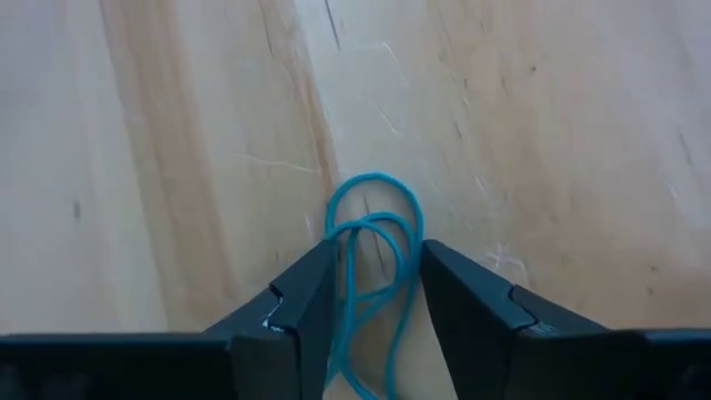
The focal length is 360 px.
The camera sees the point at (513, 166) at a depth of 9.8 centimeters.
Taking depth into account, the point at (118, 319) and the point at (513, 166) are 12.7 centimeters apart.
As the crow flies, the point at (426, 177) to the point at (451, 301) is 3.5 centimeters.
